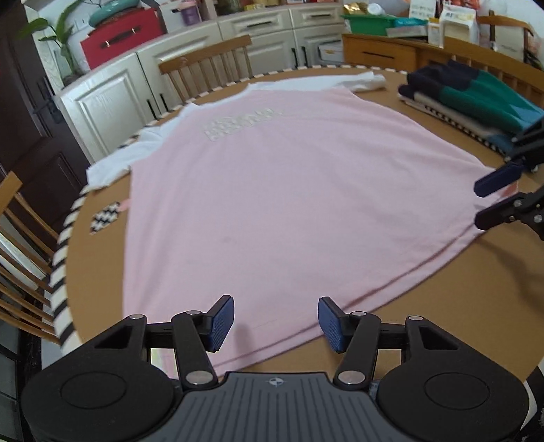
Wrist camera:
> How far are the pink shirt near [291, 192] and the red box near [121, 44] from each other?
1327 millimeters
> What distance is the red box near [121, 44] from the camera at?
909 millimeters
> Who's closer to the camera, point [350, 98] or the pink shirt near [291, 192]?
the pink shirt near [291, 192]
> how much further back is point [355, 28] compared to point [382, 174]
701 millimeters
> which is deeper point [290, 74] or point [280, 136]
point [290, 74]
